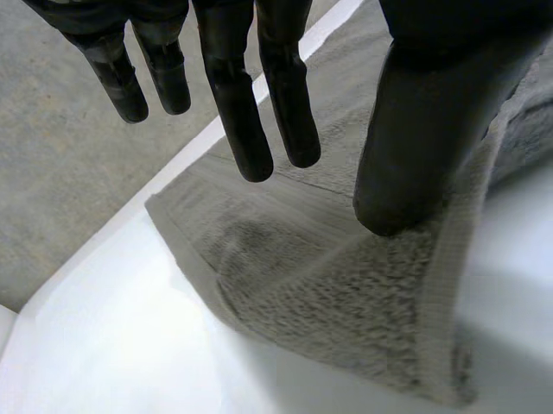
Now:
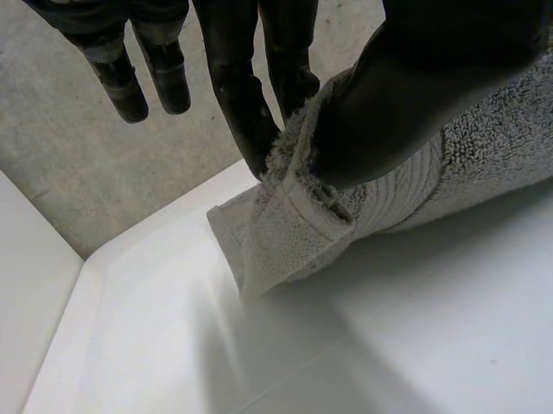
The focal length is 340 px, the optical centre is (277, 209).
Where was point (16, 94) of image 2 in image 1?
out of view
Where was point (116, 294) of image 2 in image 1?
[45, 346]
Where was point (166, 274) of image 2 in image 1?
[96, 308]
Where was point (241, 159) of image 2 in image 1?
[171, 159]
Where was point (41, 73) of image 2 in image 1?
out of view
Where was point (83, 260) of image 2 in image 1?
[16, 313]
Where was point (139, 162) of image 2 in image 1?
[55, 189]
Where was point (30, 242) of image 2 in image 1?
out of view
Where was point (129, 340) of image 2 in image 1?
[54, 401]
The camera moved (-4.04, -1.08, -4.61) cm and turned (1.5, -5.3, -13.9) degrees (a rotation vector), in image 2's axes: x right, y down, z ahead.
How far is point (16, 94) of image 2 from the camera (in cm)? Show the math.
Same point in image 1: out of view, so can't triangulate
Estimated depth ~ 55.0 cm
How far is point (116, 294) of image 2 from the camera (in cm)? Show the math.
Same point in image 1: (45, 346)
Lens distortion: small
With the camera's turn undone = (45, 346) rotated by (-1.5, 5.3, 13.9) degrees = (61, 295)
Disparity in x = 61 - 116 = -55 px
Pixels from centre = 61 - 277 = -216 px
Depth = (focal length * move right - pixels from centre * move ahead) / disparity = (340 * (-4.04) - (-216) * (-4.61)) / (-55) = (-1373.6 - 995.76) / (-55) = -2369.36 / (-55) = 43.1 cm
